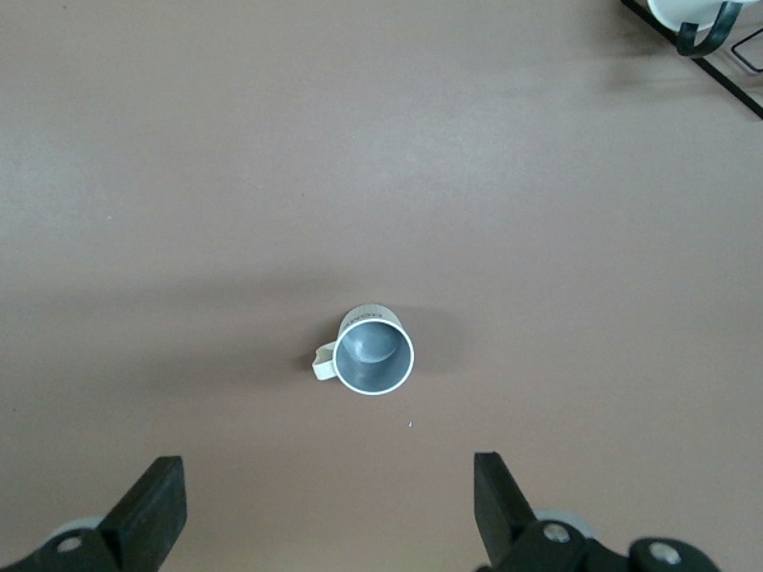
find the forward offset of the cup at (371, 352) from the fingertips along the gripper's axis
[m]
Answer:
0.434 metres
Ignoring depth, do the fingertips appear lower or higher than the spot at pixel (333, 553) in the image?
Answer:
Higher
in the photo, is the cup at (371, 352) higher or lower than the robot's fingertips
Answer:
Higher
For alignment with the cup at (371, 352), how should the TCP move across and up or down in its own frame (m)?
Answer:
Right by 0.024 metres, down by 0.077 metres
